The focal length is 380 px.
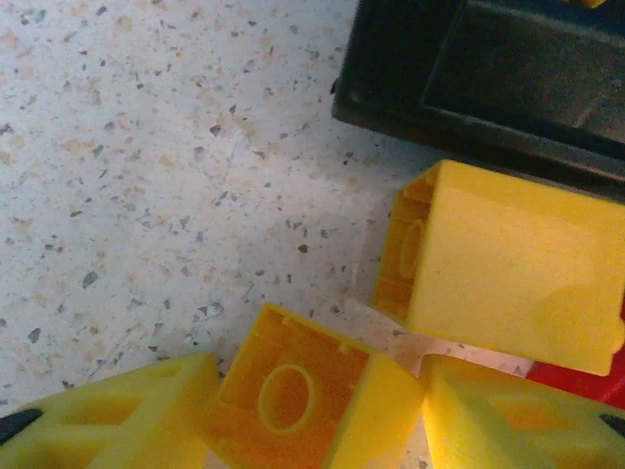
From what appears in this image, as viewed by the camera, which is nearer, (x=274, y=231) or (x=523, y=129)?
(x=523, y=129)

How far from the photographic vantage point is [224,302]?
0.096 metres

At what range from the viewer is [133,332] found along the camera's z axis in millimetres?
94

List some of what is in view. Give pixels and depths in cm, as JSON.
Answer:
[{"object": "black bin", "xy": [508, 78], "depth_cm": 6.4}, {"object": "table", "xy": [146, 195], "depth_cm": 9.7}, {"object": "yellow brick", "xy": [294, 390], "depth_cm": 8.0}]

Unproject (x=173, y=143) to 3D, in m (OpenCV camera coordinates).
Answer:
(-0.036, -0.023, 0.098)

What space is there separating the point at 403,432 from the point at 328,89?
8.6 cm

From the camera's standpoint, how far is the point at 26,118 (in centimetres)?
9.7

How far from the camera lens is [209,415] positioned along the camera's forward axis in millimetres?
79

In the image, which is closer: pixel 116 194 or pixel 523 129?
pixel 523 129

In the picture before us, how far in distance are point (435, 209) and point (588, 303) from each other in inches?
1.27

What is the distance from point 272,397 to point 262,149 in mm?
59

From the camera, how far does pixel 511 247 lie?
68 mm

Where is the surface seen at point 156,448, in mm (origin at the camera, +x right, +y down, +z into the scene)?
(-26, 36, 64)

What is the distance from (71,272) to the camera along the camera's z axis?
95mm

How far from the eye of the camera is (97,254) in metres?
0.095

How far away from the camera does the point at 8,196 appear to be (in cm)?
9.5

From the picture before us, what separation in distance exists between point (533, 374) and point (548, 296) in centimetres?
4.2
